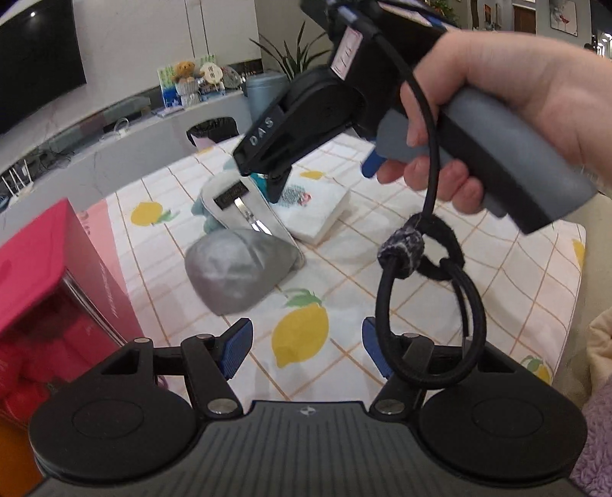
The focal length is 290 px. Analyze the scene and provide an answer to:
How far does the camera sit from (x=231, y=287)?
20.1 centimetres

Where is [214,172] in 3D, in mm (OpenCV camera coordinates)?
(-134, -120, 390)

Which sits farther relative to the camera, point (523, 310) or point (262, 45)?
point (262, 45)

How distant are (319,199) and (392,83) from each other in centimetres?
14.8

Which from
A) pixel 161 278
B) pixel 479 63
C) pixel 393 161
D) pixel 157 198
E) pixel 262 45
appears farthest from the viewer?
pixel 262 45

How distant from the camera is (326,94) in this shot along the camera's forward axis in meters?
0.13

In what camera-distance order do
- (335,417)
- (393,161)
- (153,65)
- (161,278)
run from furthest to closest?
(153,65) → (161,278) → (393,161) → (335,417)

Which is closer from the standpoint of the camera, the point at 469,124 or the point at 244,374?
the point at 469,124

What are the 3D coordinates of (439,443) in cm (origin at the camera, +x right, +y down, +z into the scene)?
(2.7, 3.9, 4.4)

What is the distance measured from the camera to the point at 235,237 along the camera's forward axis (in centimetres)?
21.2

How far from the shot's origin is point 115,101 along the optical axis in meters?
1.21

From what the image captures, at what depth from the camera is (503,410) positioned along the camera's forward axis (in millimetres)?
48

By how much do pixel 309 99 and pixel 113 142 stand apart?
4.981 feet

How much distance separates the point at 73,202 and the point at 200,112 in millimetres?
873

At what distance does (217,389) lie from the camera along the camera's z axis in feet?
0.22

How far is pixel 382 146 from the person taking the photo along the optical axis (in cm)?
16.2

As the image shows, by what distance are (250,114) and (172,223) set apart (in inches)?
59.39

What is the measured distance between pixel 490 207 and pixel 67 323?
8.28 inches

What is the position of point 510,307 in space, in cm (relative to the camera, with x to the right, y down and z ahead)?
(16.3, 4.3, 18.3)

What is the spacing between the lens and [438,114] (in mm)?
109

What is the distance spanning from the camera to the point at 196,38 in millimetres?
1284

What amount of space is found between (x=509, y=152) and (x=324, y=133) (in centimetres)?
11.0

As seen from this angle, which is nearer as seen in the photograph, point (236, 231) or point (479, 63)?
point (479, 63)
